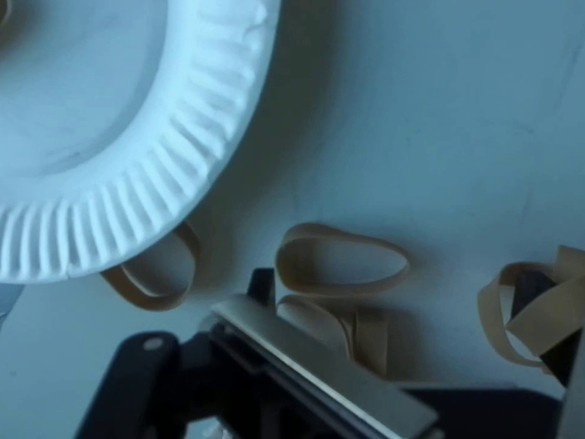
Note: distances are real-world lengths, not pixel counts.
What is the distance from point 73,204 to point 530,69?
0.178 metres

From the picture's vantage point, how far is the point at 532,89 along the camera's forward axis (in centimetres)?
14.9

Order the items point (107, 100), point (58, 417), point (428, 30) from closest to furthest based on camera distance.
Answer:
point (428, 30) → point (107, 100) → point (58, 417)

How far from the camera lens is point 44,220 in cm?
18.6

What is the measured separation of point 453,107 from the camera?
156 mm

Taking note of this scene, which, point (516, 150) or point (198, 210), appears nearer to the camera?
point (516, 150)

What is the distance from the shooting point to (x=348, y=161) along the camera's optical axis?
0.551 ft

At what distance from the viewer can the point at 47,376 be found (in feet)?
0.747

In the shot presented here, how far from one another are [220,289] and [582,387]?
5.57 inches

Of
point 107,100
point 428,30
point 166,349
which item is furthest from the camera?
point 107,100

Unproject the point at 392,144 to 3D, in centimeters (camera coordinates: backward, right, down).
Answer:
(-16.3, 3.7, -2.7)

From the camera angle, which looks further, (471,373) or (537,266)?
(471,373)

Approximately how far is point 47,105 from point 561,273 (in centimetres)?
20.3

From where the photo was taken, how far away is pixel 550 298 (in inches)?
5.32

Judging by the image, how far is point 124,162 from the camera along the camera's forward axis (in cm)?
17.6

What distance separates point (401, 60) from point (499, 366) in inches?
5.20

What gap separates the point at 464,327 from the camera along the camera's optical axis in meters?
0.183

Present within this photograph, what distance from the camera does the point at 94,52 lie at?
6.64 inches

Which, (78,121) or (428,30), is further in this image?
(78,121)

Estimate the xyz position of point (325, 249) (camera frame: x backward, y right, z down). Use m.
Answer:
(-0.180, 0.013, 0.012)

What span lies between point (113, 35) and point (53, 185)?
6.6 cm

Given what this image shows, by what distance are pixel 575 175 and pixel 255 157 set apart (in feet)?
0.384

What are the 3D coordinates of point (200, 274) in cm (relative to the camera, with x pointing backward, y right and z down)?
(-19.4, -3.9, 2.4)
